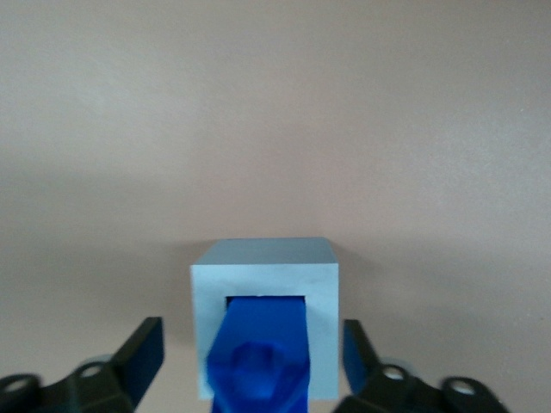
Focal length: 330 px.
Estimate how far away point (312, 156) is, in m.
0.275
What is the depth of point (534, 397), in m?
0.294
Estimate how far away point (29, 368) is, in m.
0.301
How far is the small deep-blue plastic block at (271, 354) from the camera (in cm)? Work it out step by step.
Physical size: about 4.5 cm
Edge pixels: (208, 354), (308, 354)
Apparent size = 308 - 208 = 100 px
Depth = focal length * physical size / apparent size = 330 * 4.5 / 100 = 14.8 cm
